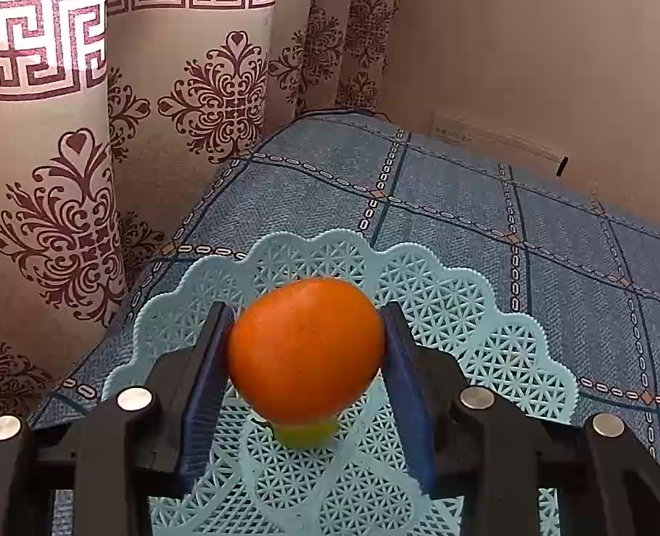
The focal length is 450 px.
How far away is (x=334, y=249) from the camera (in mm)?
258

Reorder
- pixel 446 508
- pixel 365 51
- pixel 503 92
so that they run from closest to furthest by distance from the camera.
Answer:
pixel 446 508 < pixel 365 51 < pixel 503 92

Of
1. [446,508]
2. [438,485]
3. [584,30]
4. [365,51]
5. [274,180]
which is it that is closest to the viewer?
[438,485]

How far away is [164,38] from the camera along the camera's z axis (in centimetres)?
33.6

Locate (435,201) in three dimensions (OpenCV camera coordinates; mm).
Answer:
(96, -58, 394)

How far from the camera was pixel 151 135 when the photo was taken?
39.8cm

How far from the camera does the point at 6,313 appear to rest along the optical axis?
0.27 m

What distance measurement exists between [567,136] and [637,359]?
3.411 ft

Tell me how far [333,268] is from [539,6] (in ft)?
3.59

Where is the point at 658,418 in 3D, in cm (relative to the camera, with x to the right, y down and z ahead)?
(24.9, 12.4, 26.0)

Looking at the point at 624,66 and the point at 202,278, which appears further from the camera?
the point at 624,66

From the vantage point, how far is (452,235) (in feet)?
1.18

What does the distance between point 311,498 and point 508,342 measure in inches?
5.31

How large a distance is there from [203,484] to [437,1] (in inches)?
46.92

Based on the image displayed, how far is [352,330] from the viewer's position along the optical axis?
10.6 centimetres

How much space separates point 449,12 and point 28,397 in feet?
3.96

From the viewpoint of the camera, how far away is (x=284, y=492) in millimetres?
197

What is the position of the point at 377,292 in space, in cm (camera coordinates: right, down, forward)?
(2.8, 1.5, 26.6)

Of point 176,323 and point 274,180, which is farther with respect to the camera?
point 274,180

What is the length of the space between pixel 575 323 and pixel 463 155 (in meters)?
0.26

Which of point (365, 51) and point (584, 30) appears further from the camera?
point (584, 30)

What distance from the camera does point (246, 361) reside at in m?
0.10

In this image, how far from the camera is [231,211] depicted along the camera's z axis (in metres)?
0.34
